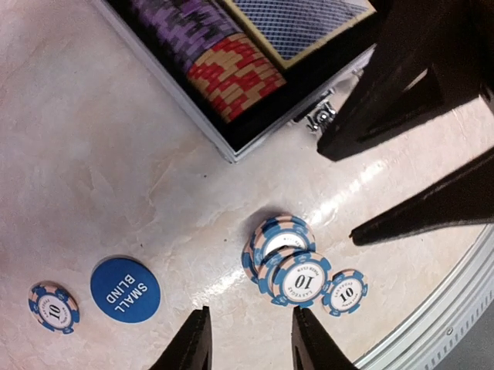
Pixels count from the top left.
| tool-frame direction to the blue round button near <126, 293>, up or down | down |
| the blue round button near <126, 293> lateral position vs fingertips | left: 8.1 cm |
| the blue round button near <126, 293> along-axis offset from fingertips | 4.9 cm |
